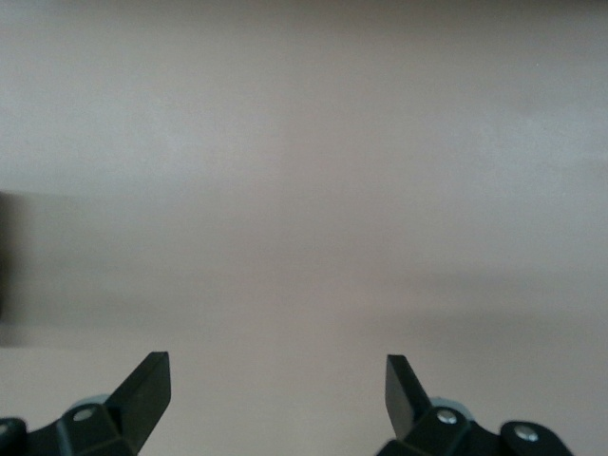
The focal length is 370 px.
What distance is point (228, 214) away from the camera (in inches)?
22.19

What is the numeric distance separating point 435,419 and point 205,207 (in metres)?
0.506

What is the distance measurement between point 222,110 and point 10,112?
1.076 feet

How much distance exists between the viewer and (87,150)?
56.0 cm

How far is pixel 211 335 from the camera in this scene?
583 millimetres

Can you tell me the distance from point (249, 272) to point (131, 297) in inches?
7.65

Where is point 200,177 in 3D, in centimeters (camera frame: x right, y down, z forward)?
(-16.1, -8.0, 55.9)

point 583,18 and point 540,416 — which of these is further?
point 540,416

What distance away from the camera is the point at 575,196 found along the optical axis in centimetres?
54.5

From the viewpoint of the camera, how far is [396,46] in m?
0.532

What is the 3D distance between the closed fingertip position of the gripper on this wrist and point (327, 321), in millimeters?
422

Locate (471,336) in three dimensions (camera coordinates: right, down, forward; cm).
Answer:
(25.8, 16.8, 57.1)

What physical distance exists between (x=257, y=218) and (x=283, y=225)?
0.041 metres

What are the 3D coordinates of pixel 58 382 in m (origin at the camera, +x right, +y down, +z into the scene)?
(-0.408, 0.251, 0.598)

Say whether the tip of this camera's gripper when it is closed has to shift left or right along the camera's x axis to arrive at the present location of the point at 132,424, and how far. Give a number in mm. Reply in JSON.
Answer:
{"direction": "left", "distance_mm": 45}

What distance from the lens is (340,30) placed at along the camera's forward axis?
53.3 centimetres

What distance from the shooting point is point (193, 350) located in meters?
0.586

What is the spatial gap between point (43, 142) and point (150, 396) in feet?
1.929

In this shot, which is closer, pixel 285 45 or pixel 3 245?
pixel 285 45

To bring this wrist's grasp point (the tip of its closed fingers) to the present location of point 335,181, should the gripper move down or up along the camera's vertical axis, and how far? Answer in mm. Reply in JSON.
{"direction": "up", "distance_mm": 131}

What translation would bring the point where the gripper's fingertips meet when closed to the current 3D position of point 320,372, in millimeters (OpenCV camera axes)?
(33, 169, 420)

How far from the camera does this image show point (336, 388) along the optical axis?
585 millimetres

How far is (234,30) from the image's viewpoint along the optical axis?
1.762 feet

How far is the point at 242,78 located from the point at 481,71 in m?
0.350
